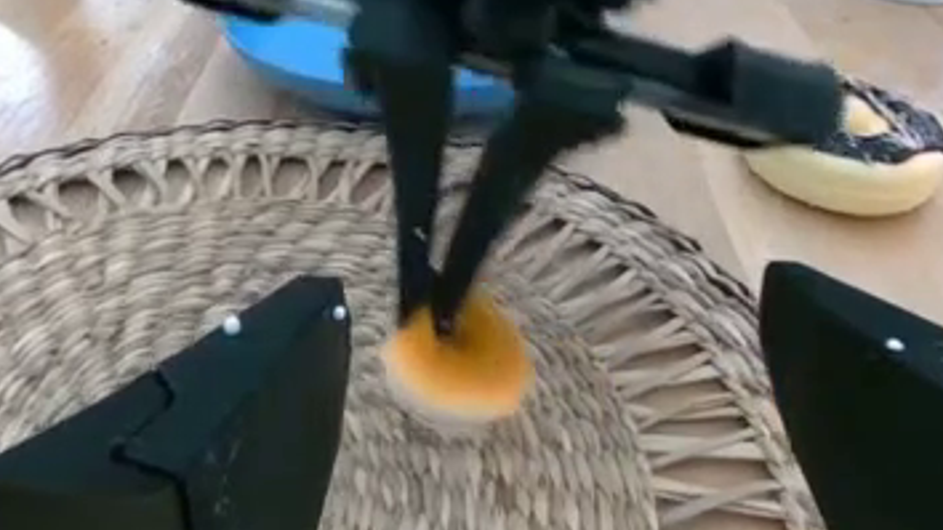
- From the wrist camera, does the donut at (872, 171) show up left or right of the gripper?
Options: left | right
- right
- What's the depth to the donut at (872, 171)?
Options: 208 mm | 327 mm
- 327 mm
